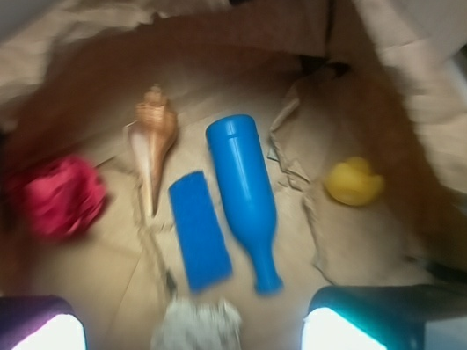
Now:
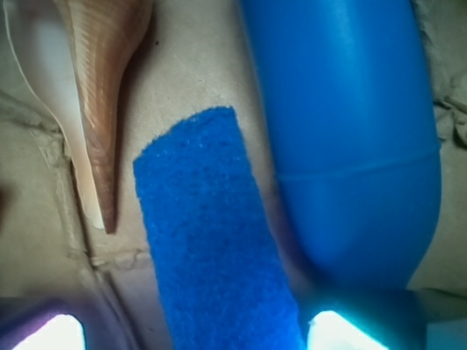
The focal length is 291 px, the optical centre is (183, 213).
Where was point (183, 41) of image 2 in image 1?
[186, 143]
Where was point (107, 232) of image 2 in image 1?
[152, 217]
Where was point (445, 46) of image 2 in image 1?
[289, 150]
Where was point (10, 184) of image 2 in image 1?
[114, 193]
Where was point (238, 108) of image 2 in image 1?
[207, 171]
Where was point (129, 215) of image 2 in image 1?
[161, 210]
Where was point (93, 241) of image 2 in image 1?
[146, 219]
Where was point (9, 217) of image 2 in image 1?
[112, 207]
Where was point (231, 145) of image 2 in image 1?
[202, 185]
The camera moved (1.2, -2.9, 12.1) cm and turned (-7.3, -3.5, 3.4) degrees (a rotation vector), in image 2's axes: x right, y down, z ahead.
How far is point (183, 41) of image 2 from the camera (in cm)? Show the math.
Match in image 1: (186, 143)
Lens distortion: small
With the camera's turn undone = (186, 143) rotated by (7.3, 3.5, -3.4) degrees = (199, 102)
Parallax in y = 102 - 41 = 61 px
Pixels from centre = 102 - 213 = -111 px
Depth = (focal length * move down - pixels from centre * move ahead) / parallax = (291 * (-2.9) - (-111) * 12.1) / 61 = (-843.9 - (-1343.1)) / 61 = 499.2 / 61 = 8.2 cm
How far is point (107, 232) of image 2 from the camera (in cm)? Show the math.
Match in image 1: (152, 217)
Lens distortion: small
With the camera's turn undone = (152, 217) rotated by (7.3, 3.5, -3.4) degrees = (169, 181)
Parallax in x = 169 - 107 = 62 px
Pixels from centre = 169 - 183 = -14 px
Depth = (focal length * move right - pixels from centre * move ahead) / parallax = (291 * 1.2 - (-14) * 12.1) / 62 = (349.2 - (-169.4)) / 62 = 518.6 / 62 = 8.4 cm
